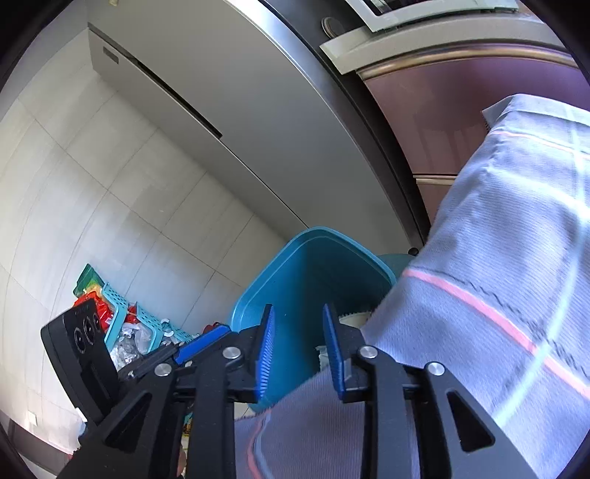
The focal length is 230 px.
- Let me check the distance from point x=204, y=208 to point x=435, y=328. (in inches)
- Approximately 50.4 inches.
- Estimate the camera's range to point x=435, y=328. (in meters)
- Estimated at 0.090 meters.
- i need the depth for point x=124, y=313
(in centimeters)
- That's 80.3 centimeters.
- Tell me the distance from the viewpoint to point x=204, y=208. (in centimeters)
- Estimated at 118.8 centimeters.
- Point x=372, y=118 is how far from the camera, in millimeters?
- 468 millimeters from the camera.
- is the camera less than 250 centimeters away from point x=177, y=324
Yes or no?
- Yes.
